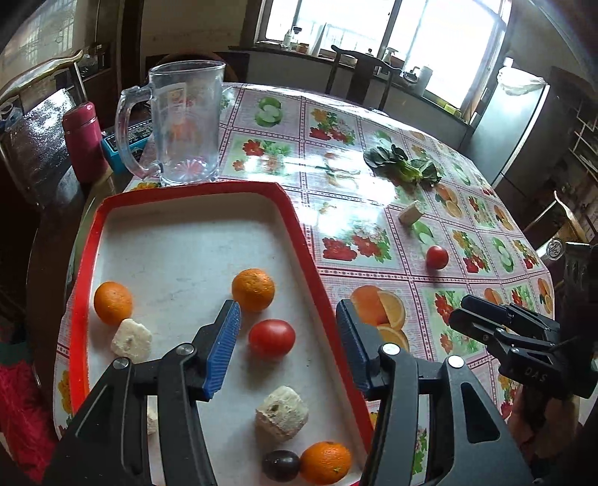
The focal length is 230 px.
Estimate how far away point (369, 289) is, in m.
0.22
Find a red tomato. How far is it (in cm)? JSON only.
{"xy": [272, 337], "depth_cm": 14.9}
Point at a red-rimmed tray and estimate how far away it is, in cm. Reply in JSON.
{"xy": [92, 239], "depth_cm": 16.0}
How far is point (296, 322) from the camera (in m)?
0.19
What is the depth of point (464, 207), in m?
0.39
